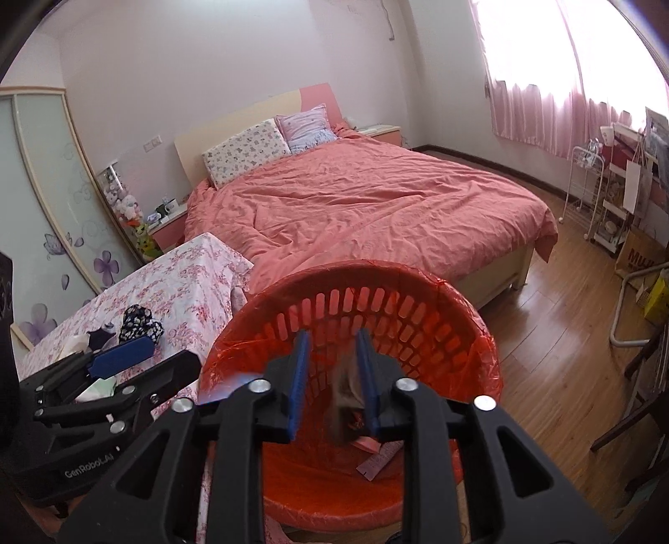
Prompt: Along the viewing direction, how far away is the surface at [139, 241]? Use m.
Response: 1.851

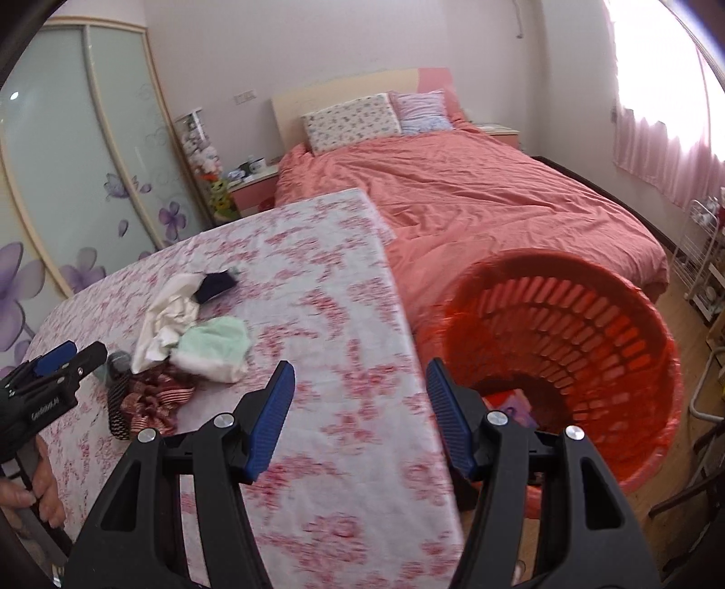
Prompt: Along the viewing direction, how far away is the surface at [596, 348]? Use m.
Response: 0.264

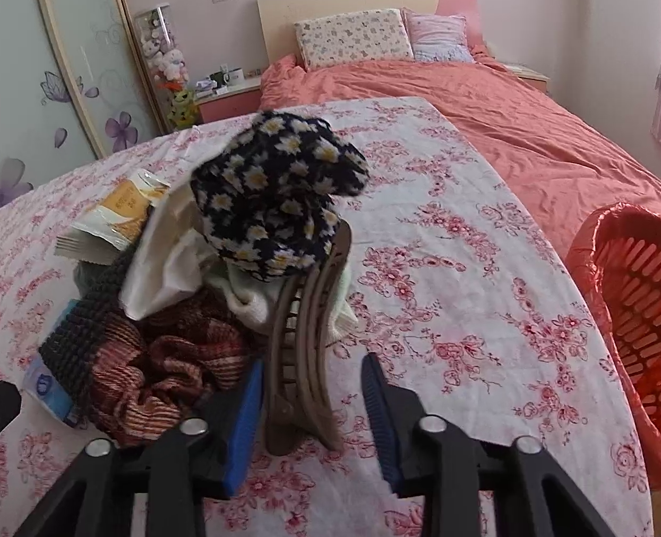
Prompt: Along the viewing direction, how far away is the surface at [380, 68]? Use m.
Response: 1.555

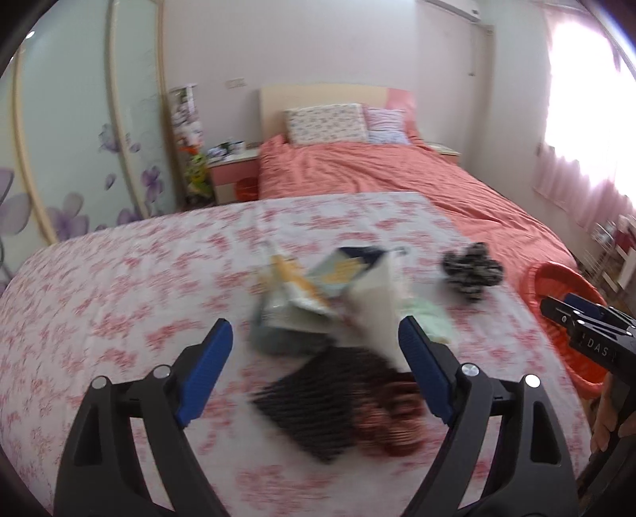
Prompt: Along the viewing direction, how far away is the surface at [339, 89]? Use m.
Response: 1.822

